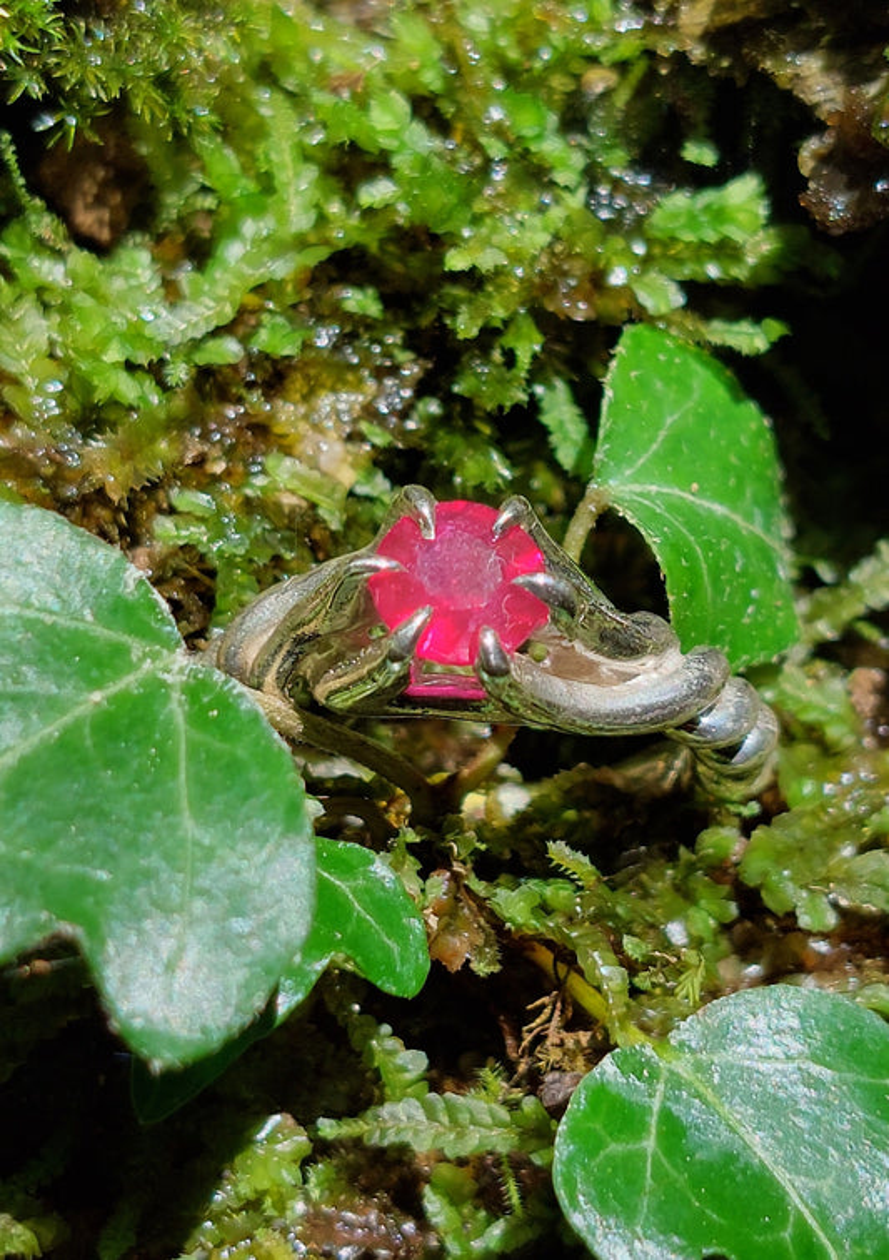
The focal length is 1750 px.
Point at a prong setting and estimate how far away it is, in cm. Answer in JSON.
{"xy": [492, 641], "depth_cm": 6.4}
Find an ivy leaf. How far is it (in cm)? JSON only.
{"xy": [701, 493], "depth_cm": 8.3}
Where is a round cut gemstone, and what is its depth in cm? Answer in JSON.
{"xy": [459, 581], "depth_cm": 6.6}
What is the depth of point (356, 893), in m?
0.07
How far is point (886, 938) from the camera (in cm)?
8.2
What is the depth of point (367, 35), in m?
0.08
